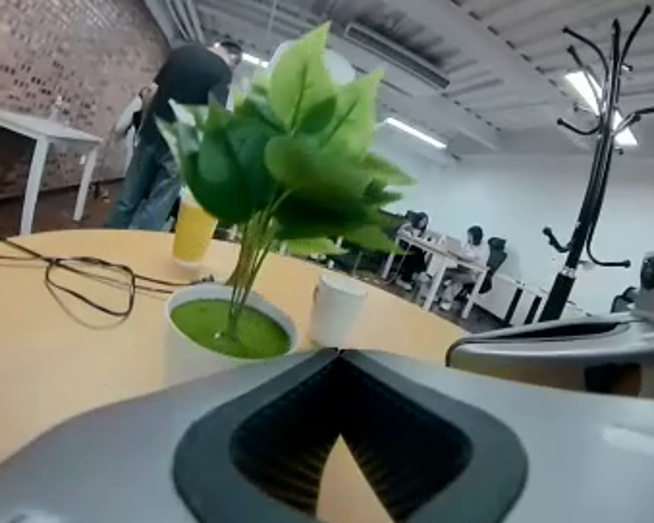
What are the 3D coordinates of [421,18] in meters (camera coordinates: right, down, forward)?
(0.831, -2.097, 1.939)

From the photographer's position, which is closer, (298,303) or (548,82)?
(298,303)

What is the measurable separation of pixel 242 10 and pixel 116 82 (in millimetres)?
1794

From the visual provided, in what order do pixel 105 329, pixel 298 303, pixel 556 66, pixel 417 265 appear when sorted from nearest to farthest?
1. pixel 105 329
2. pixel 298 303
3. pixel 556 66
4. pixel 417 265

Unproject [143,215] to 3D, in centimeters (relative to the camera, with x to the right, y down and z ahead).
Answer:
(-116.5, -25.9, 168.1)

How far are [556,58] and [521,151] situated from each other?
2078mm

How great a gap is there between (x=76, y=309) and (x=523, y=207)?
4908 millimetres

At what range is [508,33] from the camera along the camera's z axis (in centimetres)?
200.1

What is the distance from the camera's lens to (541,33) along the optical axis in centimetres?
179.0

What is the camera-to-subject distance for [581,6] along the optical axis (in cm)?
126.0

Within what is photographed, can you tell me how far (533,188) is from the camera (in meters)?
3.731

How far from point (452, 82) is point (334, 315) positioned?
4.227 metres

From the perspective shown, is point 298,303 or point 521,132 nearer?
point 298,303

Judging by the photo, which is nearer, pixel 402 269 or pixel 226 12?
pixel 226 12

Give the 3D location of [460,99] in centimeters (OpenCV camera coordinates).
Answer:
(205.1, -242.4, 377.3)

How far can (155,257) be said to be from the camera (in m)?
0.526

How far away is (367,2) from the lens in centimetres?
231.2

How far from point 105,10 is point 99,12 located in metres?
0.106

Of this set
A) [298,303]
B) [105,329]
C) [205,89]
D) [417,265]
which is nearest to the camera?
[105,329]

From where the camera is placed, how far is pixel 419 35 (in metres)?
2.587

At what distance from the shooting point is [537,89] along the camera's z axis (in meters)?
2.398

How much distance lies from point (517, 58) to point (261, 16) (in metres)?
3.054

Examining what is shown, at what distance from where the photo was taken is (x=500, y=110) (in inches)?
139.43
